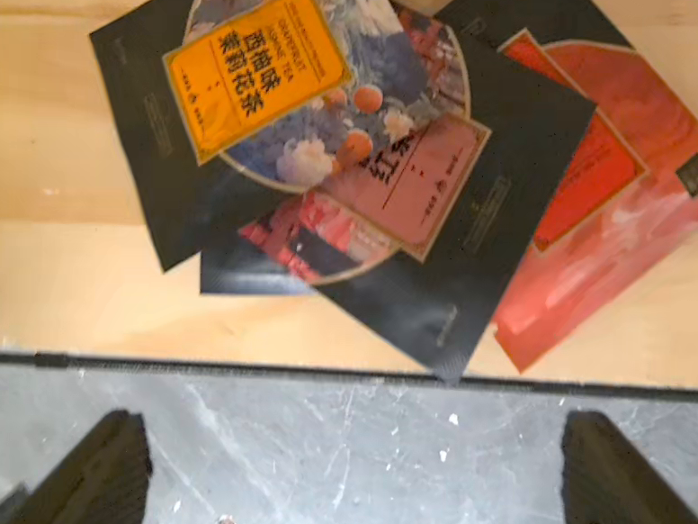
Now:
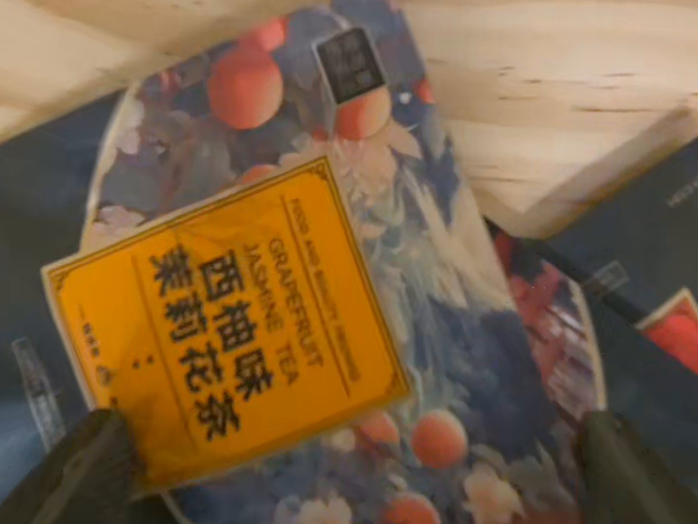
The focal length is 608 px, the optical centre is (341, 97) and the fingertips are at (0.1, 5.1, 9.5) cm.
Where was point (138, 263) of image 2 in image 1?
[211, 42]
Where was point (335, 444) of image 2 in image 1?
[313, 106]
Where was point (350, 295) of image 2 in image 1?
[319, 37]
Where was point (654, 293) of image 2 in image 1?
[506, 32]
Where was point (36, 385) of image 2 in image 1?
[154, 118]
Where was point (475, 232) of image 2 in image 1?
[381, 1]
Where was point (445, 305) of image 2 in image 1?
[368, 36]
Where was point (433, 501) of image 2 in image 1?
[367, 132]
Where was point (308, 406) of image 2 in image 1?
[298, 90]
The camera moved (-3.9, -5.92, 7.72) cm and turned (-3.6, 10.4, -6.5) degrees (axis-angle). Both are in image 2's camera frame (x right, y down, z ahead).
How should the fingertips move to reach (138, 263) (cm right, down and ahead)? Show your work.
In image 1: (211, 42)
Lens distortion: small
Corrected for the turn = (211, 42) rotated by (3.6, -10.4, 6.5) degrees = (98, -23)
Shift in y = -23 − 263 = -286 px
Pixels from centre = -23 − 97 = -120 px
Depth = (focal length × move down − pixels from centre × move ahead) / shift = (608 × (-5.92) − (-120) × 7.72) / (-286) = (-3599.36 − (-926.4)) / (-286) = -2672.96 / (-286) = 9.3 cm
Right of the camera ≈ -3.1 cm
Down from the camera ≈ 2.4 cm
From the fingertips = (right, down, depth) − fingertips = (-3.1, 2.4, 9.3) − (0.1, 5.1, 9.5) = (-3.2, -2.7, -0.2) cm
Between the fingers? no
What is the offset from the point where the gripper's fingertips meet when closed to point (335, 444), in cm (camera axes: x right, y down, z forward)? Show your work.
In image 1: (313, 106)
Lens distortion: small
Corrected for the turn = (313, 106) rotated by (3.6, -10.4, 6.5) degrees = (202, 58)
Shift in y = 58 − 444 = -386 px
Pixels from centre = 58 − 97 = -39 px
Depth = (focal length × move down − pixels from centre × move ahead) / shift = (608 × (-5.92) − (-39) × 7.72) / (-386) = (-3599.36 − (-301.08)) / (-386) = -3298.28 / (-386) = 8.5 cm
Right of the camera ≈ -0.1 cm
Down from the camera ≈ 4.6 cm
From the fingertips = (right, down, depth) − fingertips = (-0.1, 4.6, 8.5) − (0.1, 5.1, 9.5) = (-0.2, -0.5, -1.0) cm
Between the fingers? yes
